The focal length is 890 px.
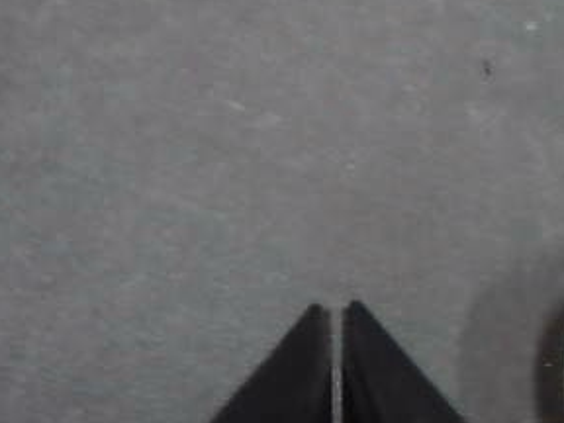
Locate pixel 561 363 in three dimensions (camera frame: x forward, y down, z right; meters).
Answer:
(0.317, 0.053, 0.099)

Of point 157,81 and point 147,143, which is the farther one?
point 157,81

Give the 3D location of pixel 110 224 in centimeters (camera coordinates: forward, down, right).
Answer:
(30.0, 0.4, -5.6)

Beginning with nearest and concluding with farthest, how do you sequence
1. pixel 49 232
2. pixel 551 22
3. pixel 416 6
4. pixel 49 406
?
pixel 49 406, pixel 49 232, pixel 416 6, pixel 551 22

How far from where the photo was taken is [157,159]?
333 mm

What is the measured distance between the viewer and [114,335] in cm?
26.7

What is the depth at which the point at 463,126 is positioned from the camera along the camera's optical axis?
1.375 ft

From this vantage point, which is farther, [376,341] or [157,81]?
[157,81]

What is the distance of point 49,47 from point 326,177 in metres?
0.125

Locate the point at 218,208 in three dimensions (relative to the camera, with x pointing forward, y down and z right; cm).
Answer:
(32.2, -0.1, -2.3)

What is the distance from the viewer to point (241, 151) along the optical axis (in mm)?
352

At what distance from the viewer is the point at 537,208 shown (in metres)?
0.385

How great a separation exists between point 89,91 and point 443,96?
0.177m

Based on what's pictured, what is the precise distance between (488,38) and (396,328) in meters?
0.259

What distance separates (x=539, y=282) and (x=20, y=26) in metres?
0.235

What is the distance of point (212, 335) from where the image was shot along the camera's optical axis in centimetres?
27.7

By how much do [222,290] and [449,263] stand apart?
0.094 m

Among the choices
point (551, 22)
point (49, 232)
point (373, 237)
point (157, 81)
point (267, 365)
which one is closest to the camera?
point (267, 365)

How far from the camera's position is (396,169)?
374 mm

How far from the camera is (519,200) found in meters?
0.386

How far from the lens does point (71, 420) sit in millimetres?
243

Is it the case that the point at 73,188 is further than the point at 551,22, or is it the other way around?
the point at 551,22

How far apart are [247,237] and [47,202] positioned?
0.222 ft
